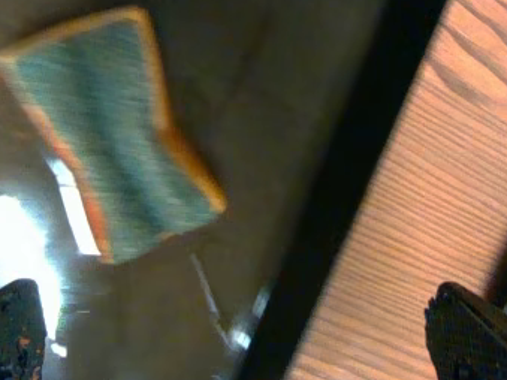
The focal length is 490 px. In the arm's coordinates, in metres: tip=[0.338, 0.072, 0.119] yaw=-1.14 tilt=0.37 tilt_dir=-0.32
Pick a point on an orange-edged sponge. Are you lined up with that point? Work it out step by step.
Orange-edged sponge: at (114, 133)
Where the gripper would land: (168, 169)
Gap right in the picture ≈ -0.020 m
Gap up in the picture ≈ 0.017 m
Picture right, in the arm's axes = (cos(yaw), sin(yaw)) = (cos(-1.14), sin(-1.14)) = (0.418, -0.909)
Picture up, in the arm's axes = (-sin(yaw), cos(yaw)) = (0.909, 0.418)
Move = gap right × picture right + gap up × picture up = -0.020 × (0.418, -0.909) + 0.017 × (0.909, 0.418) = (0.007, 0.025) m
Target = tip + move = (0.338, 0.072) + (0.007, 0.025) = (0.345, 0.097) m
Length of the move = √(0.007² + 0.025²) = 0.026 m
Lined up (within 0.02 m)? 0.026 ≥ 0.02, so no
